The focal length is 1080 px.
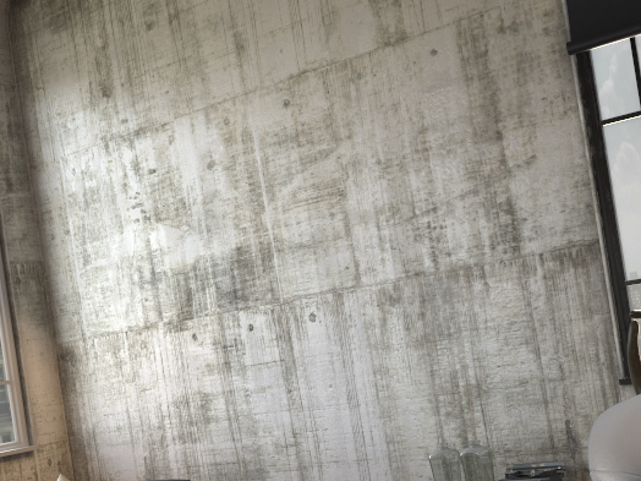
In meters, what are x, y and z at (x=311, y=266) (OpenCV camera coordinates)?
(-0.07, 0.20, 8.27)

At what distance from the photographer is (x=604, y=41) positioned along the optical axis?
22.7 ft

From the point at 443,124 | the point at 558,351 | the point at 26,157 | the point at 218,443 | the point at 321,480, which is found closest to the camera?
the point at 558,351

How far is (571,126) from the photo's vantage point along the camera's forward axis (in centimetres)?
715

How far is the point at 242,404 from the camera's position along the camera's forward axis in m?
8.64

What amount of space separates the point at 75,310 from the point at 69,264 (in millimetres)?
415

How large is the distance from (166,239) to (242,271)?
847mm

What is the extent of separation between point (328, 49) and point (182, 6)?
150 centimetres

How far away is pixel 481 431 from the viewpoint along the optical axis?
295 inches

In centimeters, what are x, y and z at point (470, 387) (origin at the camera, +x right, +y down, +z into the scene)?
(104, 102, 753)

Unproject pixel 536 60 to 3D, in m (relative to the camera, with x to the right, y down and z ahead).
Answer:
(1.40, -1.16, 7.29)

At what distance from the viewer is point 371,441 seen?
797cm

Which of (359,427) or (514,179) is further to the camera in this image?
(359,427)

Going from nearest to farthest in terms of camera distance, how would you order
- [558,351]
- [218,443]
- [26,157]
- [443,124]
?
[558,351], [443,124], [218,443], [26,157]

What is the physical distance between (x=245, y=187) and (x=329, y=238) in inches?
35.2

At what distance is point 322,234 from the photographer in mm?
8219

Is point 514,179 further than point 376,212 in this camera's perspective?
No

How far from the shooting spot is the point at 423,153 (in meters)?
7.74

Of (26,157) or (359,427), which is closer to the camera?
(359,427)

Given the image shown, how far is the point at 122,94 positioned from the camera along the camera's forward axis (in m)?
9.36

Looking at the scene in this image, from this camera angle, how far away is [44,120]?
9.91 metres

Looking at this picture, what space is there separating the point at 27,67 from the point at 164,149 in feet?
6.16

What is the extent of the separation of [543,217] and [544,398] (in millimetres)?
1195
